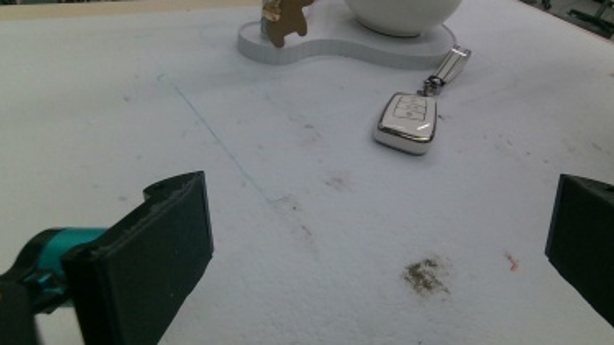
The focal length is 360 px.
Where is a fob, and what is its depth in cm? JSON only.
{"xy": [404, 130], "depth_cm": 24.0}
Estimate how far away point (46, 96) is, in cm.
21.8
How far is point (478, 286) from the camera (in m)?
0.175
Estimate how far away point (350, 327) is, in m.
0.147
